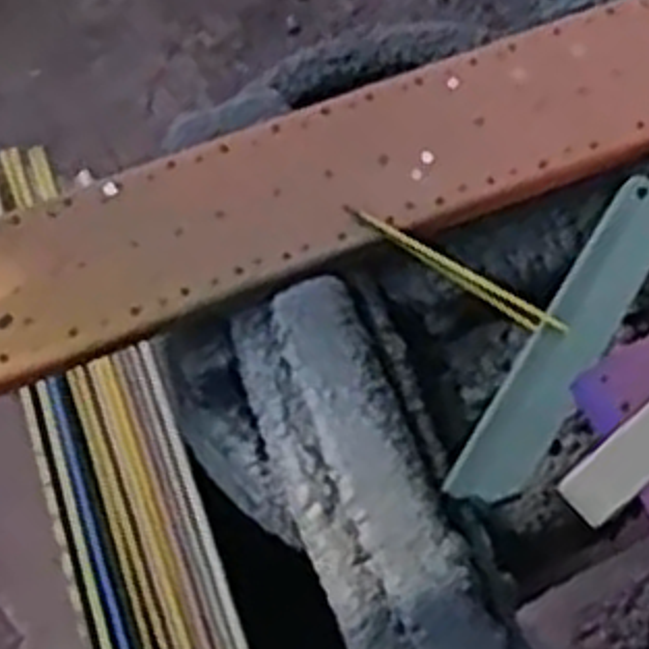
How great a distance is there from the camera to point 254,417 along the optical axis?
694mm

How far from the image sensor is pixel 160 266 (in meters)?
0.687

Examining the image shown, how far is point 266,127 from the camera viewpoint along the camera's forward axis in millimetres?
720

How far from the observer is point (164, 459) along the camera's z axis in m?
0.847

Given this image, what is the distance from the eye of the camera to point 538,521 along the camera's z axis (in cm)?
69.7

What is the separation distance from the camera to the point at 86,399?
0.832 m

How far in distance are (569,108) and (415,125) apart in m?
0.082

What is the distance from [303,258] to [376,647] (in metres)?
0.193

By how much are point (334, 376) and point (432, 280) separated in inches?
3.65

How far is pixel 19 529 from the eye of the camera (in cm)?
154.9

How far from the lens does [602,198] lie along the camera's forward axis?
734mm

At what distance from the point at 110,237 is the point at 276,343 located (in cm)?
10.2

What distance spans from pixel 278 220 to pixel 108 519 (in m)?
0.254

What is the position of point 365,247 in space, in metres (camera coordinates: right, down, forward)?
(0.022, -0.040, 0.708)

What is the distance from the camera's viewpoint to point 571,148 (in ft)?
2.350

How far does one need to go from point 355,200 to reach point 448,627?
22.0 cm

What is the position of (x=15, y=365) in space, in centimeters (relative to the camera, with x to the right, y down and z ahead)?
(-15.3, 2.0, 67.2)

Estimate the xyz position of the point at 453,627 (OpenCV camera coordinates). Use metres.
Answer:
(0.058, 0.137, 0.629)
